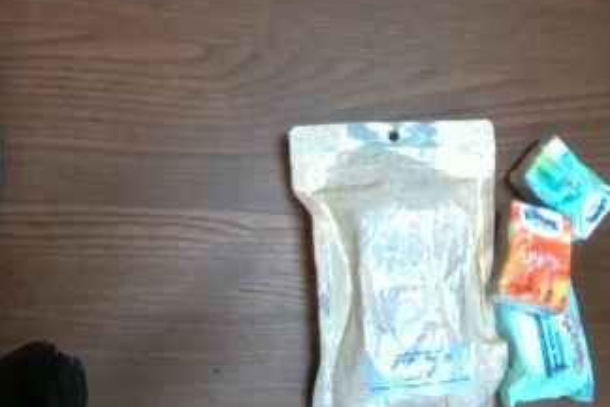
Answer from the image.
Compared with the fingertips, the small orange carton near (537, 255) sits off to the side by 127 millimeters to the right.
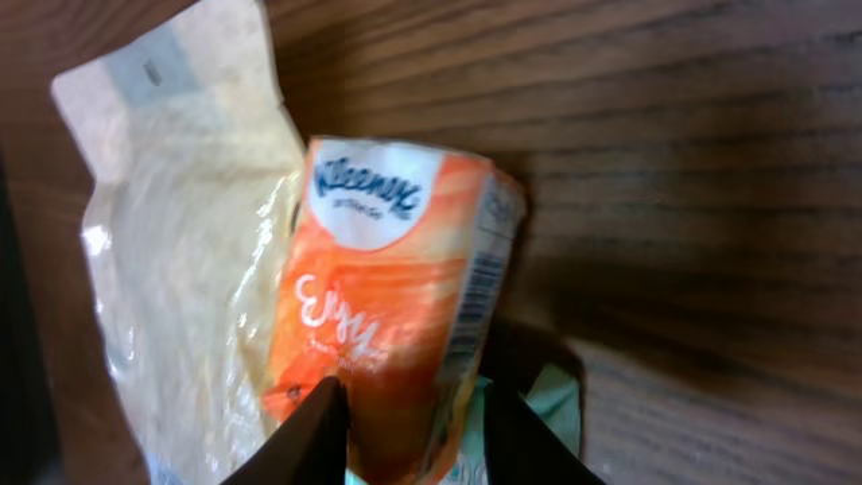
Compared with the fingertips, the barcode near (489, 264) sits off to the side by 13 millimeters to the right.
